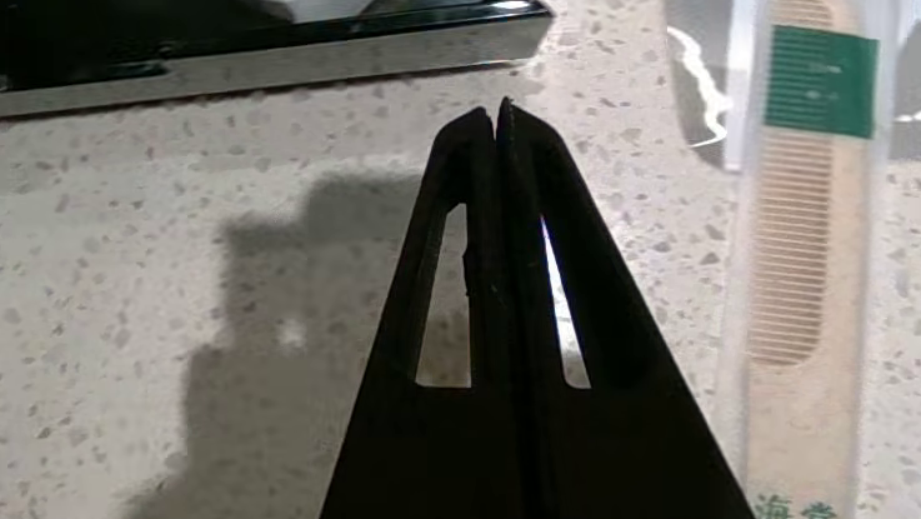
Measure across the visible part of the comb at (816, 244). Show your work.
Physical size ≈ 3.5 cm
Edge pixels: (736, 240), (869, 248)
Apparent size = √((869 - 736)² + (248 - 240)²) = 133 px
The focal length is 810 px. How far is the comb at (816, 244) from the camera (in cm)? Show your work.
Depth = focal length × physical size / apparent size = 810 × 3.5 / 133 = 21.3 cm
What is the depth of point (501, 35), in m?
0.19
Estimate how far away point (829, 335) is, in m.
0.21
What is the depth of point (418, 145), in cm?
22.1
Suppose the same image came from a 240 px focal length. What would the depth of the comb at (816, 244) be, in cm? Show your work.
Depth = focal length × physical size / apparent size = 240 × 3.5 / 133 = 6.3 cm
